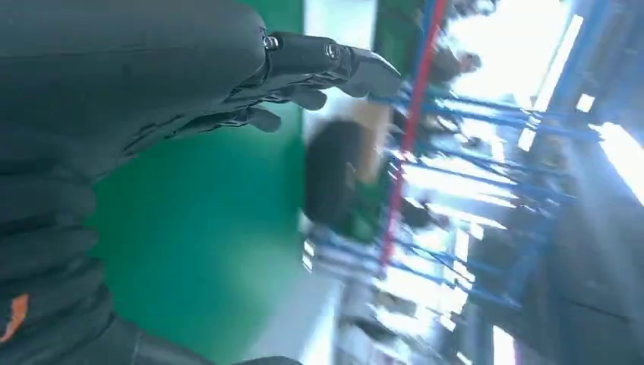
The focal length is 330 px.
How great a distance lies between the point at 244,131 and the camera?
53.0cm

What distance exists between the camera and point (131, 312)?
15.81 inches

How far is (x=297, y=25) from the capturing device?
0.582 metres
